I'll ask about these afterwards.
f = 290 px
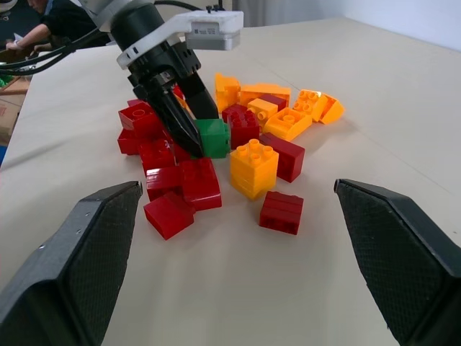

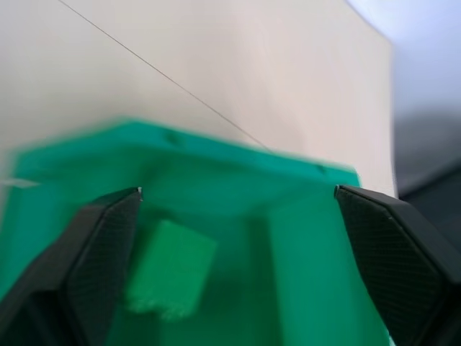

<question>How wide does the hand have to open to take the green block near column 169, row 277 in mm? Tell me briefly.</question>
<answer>42 millimeters or so.</answer>
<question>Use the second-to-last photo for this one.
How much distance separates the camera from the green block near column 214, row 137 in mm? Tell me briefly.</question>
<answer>Approximately 281 millimeters.</answer>
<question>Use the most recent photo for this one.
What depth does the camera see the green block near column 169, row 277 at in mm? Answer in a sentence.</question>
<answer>The camera is 156 millimeters from the green block near column 169, row 277.</answer>
